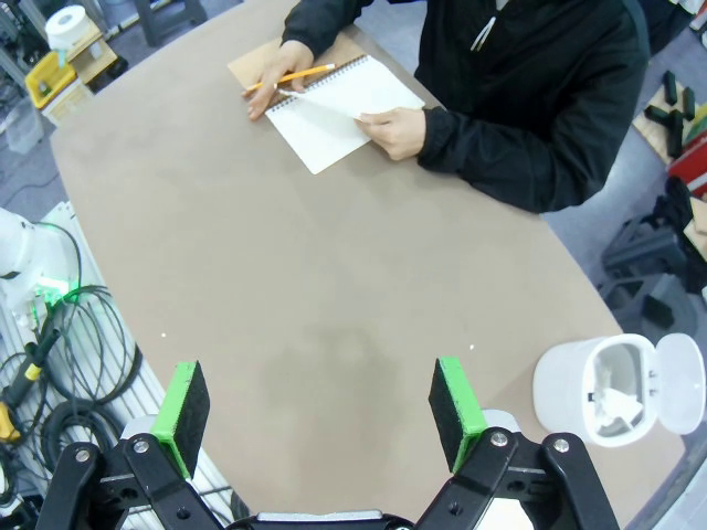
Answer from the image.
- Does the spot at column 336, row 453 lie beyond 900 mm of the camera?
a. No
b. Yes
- a. No
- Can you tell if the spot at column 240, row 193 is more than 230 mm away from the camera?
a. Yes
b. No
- a. Yes
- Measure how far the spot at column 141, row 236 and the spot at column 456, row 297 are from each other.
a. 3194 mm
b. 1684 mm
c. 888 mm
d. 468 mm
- d. 468 mm
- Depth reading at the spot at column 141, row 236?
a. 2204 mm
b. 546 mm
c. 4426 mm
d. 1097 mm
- b. 546 mm
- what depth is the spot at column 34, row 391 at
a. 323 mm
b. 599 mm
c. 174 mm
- b. 599 mm
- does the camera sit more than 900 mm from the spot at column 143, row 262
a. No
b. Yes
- a. No
